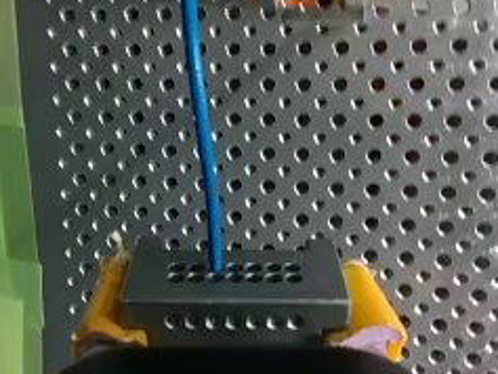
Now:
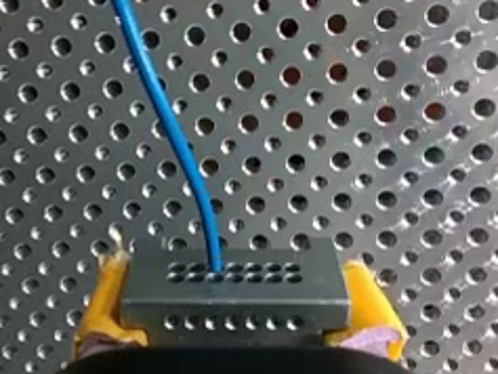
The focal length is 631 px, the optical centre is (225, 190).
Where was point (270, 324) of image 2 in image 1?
moved
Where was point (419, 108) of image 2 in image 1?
[464, 325]
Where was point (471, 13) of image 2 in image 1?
out of view
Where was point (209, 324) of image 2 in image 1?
moved
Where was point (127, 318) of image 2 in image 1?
on the gripper
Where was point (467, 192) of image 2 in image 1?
out of view
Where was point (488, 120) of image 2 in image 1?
out of view
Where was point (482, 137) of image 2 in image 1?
out of view
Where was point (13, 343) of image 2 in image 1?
out of view
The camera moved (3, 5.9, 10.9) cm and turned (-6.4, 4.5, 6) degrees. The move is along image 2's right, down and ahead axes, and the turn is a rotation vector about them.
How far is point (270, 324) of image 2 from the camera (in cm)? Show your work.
Match in image 1: it moved, so can't triangulate
Depth ~ 11.0 cm
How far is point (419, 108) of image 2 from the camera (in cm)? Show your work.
Match in image 1: (464, 325)
Lens distortion: small
With the camera's turn undone = (464, 325) rotated by (6.4, -4.5, -6) degrees = (414, 228)
Disparity in y = 228 - 108 = 120 px
Pixels from centre = 228 - 190 = 38 px
Depth = (focal length * move down - pixels from centre * move ahead) / disparity = (631 * 5.9 - 38 * 10.9) / 120 = (3722.9 - 414.2) / 120 = 3308.7 / 120 = 27.6 cm
